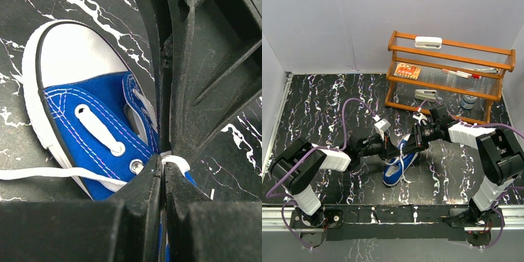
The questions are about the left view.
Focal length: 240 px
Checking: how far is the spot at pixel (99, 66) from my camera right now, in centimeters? 17.5
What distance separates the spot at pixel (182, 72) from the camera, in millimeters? 114
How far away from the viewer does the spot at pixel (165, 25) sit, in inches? 5.0
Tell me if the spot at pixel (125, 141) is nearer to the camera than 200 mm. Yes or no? yes
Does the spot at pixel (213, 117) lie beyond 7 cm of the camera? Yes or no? yes
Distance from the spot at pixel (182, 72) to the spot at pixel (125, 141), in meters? 0.060
